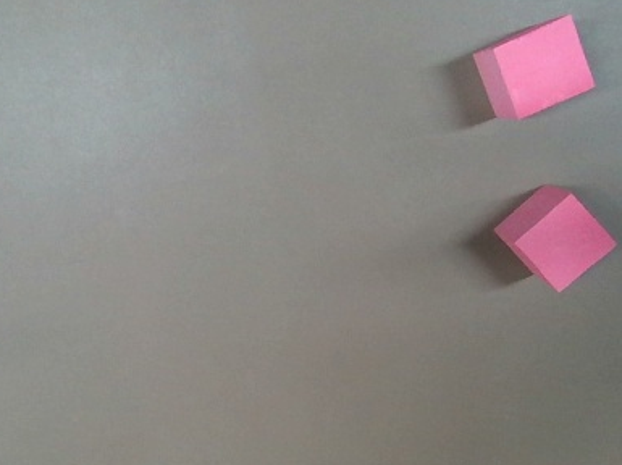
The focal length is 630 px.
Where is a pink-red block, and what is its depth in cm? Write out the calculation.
Position in the image: (556, 238)
Edges: (524, 203), (586, 270)
Span in pixels = √((586 − 524)² + (270 − 203)²) = 91 px
Real span ≈ 7.6 cm
Distance = focal length × real span / span in pixels = 630 × 7.6 / 91 = 52.6 cm
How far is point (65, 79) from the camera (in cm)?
56.8
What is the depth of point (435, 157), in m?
0.559
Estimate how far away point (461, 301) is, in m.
0.590
